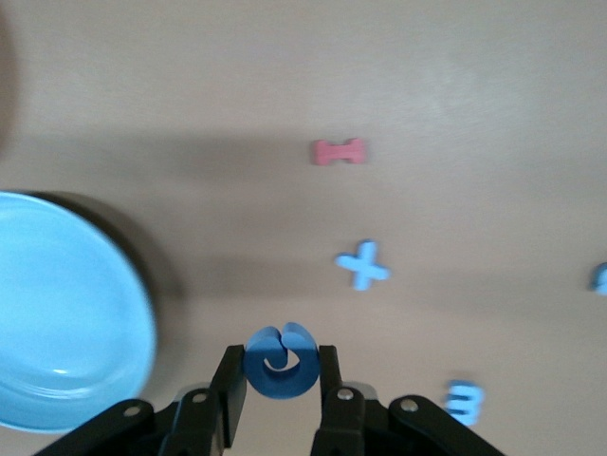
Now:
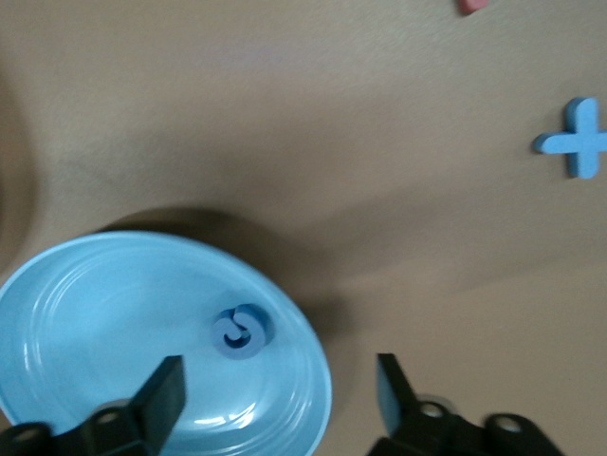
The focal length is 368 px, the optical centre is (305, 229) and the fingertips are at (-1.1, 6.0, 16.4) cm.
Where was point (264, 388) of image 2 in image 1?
[103, 351]
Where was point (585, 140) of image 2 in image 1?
[364, 266]
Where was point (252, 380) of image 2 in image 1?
[94, 344]
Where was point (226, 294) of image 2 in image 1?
[104, 272]
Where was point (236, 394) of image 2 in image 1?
[77, 350]
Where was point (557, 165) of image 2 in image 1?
[345, 276]
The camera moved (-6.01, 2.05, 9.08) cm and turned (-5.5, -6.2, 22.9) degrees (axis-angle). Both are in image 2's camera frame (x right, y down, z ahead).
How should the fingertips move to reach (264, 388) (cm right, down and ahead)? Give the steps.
In image 1: (103, 351)
Lens distortion: small
With the camera's turn undone = (103, 351) rotated by (5.5, 6.2, -22.9) degrees = (208, 365)
Shift in x = 208 - 264 = -56 px
Pixels from centre = 208 - 305 = -97 px
Depth = (focal length × move right - pixels from centre × move ahead) / shift = (368 × (-6.01) - (-97) × 9.08) / (-56) = (-2211.68 - (-880.76)) / (-56) = -1330.92 / (-56) = 23.8 cm
Right of the camera = (x - centre x) × depth / focal length = (264 - 305) × 23.8 / 368 = -2.7 cm
Down from the camera = (y - centre y) × depth / focal length = (388 - 229) × 23.8 / 368 = 10.3 cm
Offset = (right, down, depth) - fingertips = (-2.7, 10.3, 23.8) - (-1.1, 6.0, 16.4) = (-1.6, 4.3, 7.4) cm
Between the fingers? no
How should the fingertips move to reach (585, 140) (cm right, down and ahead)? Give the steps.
In image 1: (364, 266)
Lens distortion: small
With the camera's turn undone = (364, 266) rotated by (5.5, 6.2, -22.9) degrees = (408, 198)
Shift in x = 408 - 585 = -177 px
Pixels from centre = 408 - 305 = 103 px
Depth = (focal length × move right - pixels from centre × move ahead) / shift = (368 × (-6.01) - 103 × 9.08) / (-177) = (-2211.68 - 935.24) / (-177) = -3146.92 / (-177) = 17.8 cm
Right of the camera = (x - centre x) × depth / focal length = (585 - 305) × 17.8 / 368 = 13.5 cm
Down from the camera = (y - centre y) × depth / focal length = (140 - 229) × 17.8 / 368 = -4.3 cm
Offset = (right, down, depth) - fingertips = (13.5, -4.3, 17.8) - (-1.1, 6.0, 16.4) = (14.6, -10.3, 1.4) cm
Between the fingers? no
